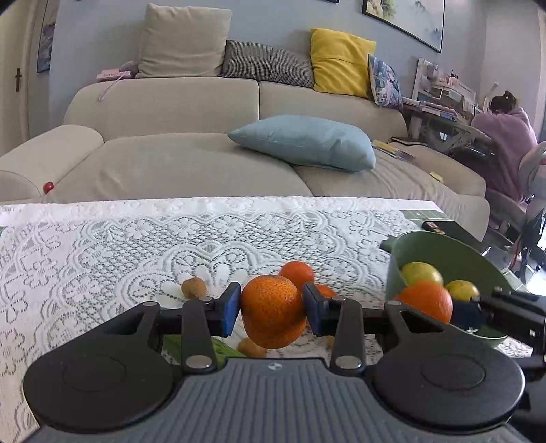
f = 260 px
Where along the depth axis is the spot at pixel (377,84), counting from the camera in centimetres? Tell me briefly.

Maybe 123.0 centimeters.

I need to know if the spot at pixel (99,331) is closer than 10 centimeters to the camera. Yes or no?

yes

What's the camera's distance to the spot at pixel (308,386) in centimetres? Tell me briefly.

Somewhere near 5.3 centimeters.

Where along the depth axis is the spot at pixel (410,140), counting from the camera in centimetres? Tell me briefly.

It's about 135.7 centimeters away.

